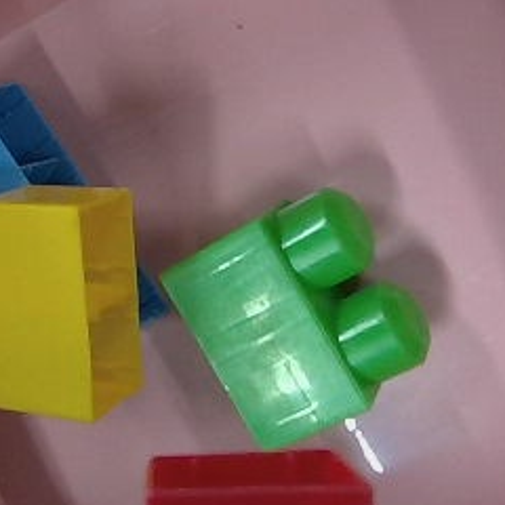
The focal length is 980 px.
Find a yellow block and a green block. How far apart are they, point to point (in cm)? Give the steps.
Yellow block: pixel (47, 337), depth ≈ 28.4 cm
Green block: pixel (304, 344), depth ≈ 28.5 cm
Gap in the image plane ≈ 7.5 cm
Depth gap = 28.5 - 28.4 = 0.1 cm
Straight-line distance = √(gap in the image plane² + depth gap²) = √(7.5² + 0.1²) = 7.5 cm
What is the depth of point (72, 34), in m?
0.334
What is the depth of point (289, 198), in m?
0.315
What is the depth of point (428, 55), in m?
0.289
